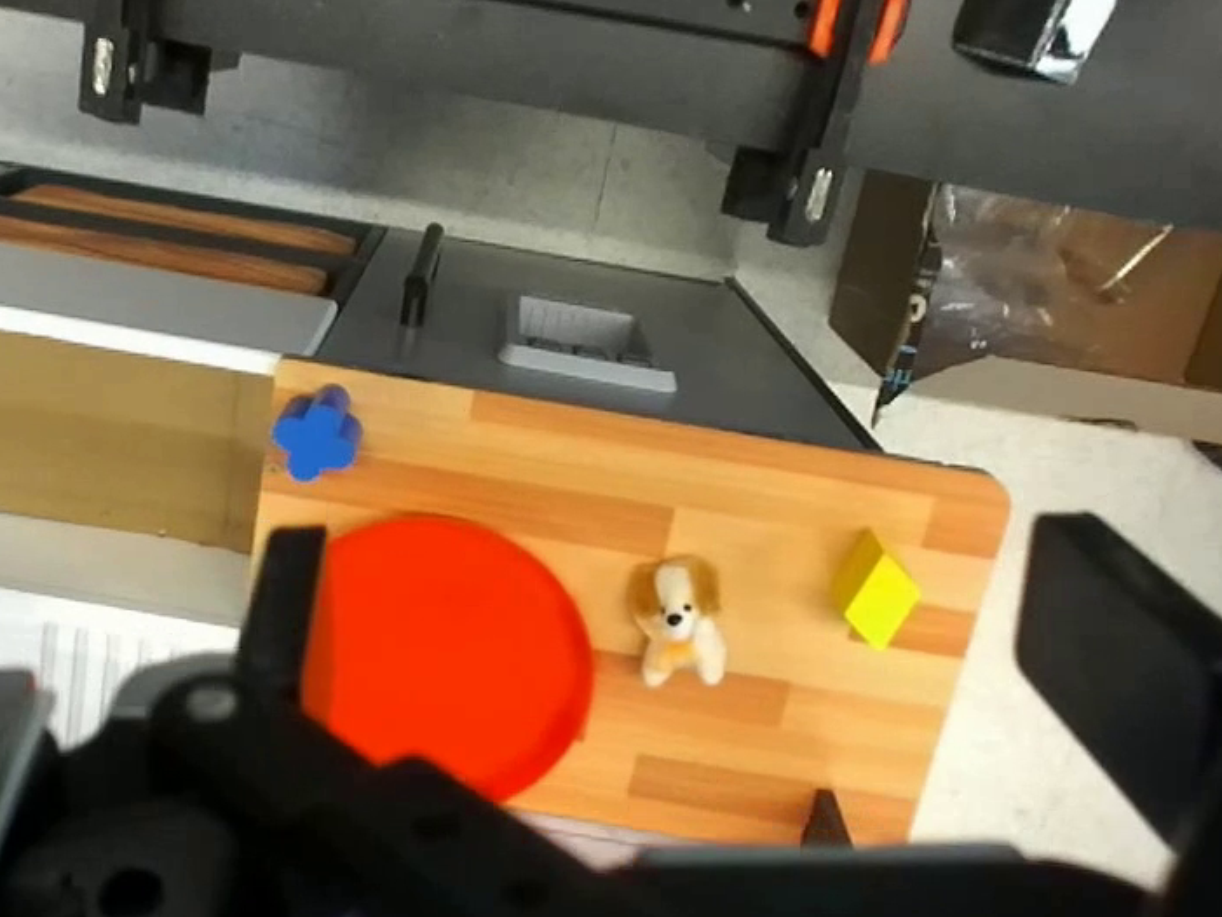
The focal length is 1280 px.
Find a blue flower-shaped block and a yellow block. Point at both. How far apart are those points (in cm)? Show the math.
Blue flower-shaped block: pixel (318, 434), depth: about 64.8 cm
Yellow block: pixel (875, 593), depth: about 64.7 cm
Gap in the image plane: about 29.4 cm
Depth gap = 64.8 - 64.7 = 0.1 cm
Straight-line distance = sqrt(gap in the image plane^2 + depth gap^2) = sqrt(29.4^2 + 0.1^2) = 29.4 cm
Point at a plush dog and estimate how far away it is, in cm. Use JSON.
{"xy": [678, 618], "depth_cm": 66.9}
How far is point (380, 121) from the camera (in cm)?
120.7
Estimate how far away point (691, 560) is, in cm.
69.5
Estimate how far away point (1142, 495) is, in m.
1.279
